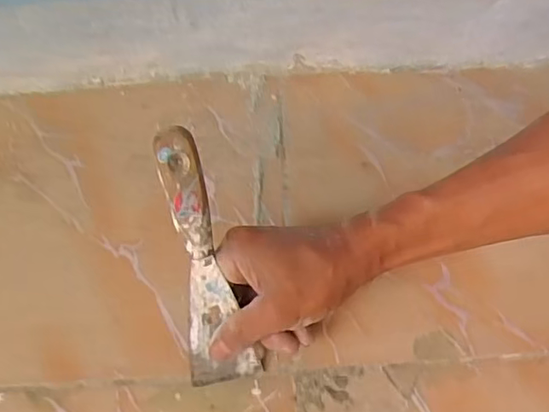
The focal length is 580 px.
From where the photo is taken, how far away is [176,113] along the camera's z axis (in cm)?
52.2

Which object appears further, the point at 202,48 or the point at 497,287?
the point at 202,48

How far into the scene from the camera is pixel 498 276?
421 millimetres

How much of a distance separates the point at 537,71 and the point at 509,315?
0.255 metres

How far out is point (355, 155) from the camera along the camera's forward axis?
496 mm

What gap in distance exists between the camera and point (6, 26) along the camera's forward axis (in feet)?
1.590

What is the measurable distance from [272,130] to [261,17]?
0.096 metres

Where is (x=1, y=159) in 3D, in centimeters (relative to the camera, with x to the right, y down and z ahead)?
(-23.6, -4.0, 50.9)

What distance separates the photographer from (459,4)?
1.598ft

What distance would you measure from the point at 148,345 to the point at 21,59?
284 mm

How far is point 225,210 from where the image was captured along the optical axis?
1.539 ft

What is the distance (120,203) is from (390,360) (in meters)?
0.248

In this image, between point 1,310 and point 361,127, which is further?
point 361,127

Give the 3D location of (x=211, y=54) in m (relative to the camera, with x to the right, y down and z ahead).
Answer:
(-0.057, -0.138, 0.528)

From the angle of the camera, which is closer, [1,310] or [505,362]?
[505,362]

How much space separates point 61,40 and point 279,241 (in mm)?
280

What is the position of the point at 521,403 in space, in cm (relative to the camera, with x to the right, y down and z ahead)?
(16.5, 13.2, 37.8)

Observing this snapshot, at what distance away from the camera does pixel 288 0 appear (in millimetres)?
477

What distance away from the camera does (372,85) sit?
0.537m

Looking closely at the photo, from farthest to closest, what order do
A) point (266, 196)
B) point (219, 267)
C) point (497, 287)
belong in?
point (266, 196), point (497, 287), point (219, 267)

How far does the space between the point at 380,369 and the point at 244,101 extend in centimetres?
26.9

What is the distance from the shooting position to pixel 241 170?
48.8 cm

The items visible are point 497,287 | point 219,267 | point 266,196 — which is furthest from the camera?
point 266,196
